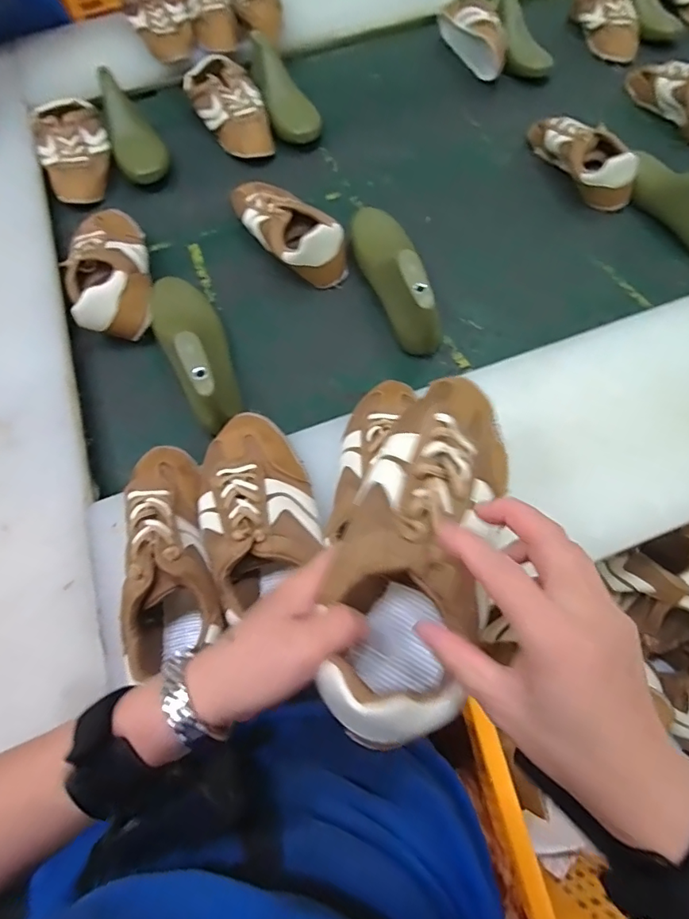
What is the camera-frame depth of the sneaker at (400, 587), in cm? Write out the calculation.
Edge pixels: (438, 379), (382, 750)
Physical span across the view ≈ 23.2 cm
Span in the image = √((438 − 382)² + (750 − 379)²) = 375 px
Focal length ≈ 480 px
Distance from the camera = focal length × physical span ÷ span in the image = 480 × 23.2 ÷ 375 = 29.7 cm
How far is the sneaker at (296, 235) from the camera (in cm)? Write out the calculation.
Edge pixels: (235, 188), (348, 274)
Physical span across the view ≈ 20.9 cm
Span in the image = √((348 − 235)² + (274 − 188)²) = 142 px
Distance from the camera = focal length × physical span ÷ span in the image = 480 × 20.9 ÷ 142 = 70.6 cm
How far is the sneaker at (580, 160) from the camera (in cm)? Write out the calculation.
Edge pixels: (540, 120), (627, 205)
Physical span across the view ≈ 19.2 cm
Span in the image = √((627 − 540)² + (205 − 120)²) = 122 px
Distance from the camera = focal length × physical span ÷ span in the image = 480 × 19.2 ÷ 122 = 75.5 cm
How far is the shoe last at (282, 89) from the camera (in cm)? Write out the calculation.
Edge pixels: (250, 34), (320, 137)
Physical span across the view ≈ 22.1 cm
Span in the image = √((320 − 250)² + (137 − 34)²) = 125 px
Distance from the camera = focal length × physical span ÷ span in the image = 480 × 22.1 ÷ 125 = 84.9 cm
